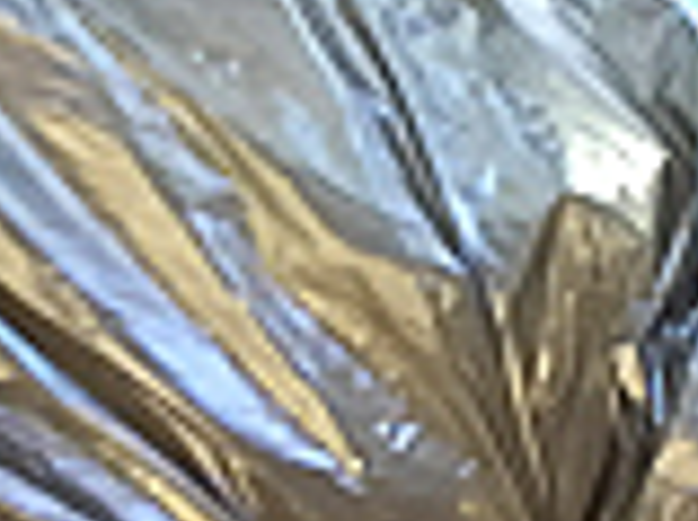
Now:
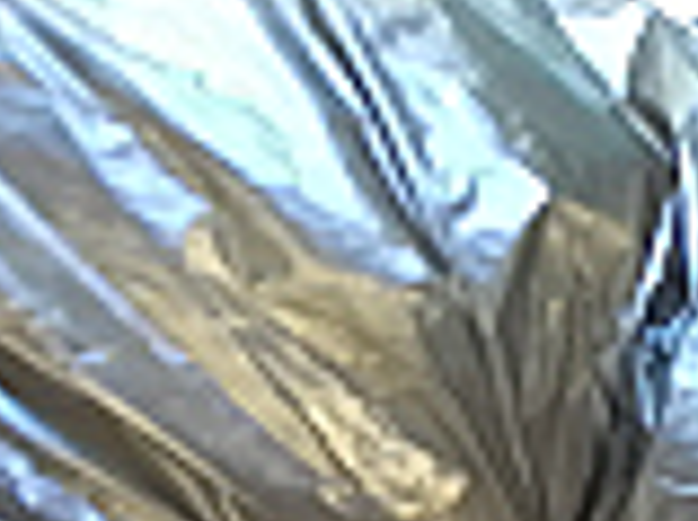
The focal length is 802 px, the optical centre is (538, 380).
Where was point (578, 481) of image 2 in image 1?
moved
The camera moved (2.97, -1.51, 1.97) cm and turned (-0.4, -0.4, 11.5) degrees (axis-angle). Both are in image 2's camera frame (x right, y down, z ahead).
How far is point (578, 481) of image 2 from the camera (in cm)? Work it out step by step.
Match in image 1: it moved, so can't triangulate
Depth ~ 12.8 cm
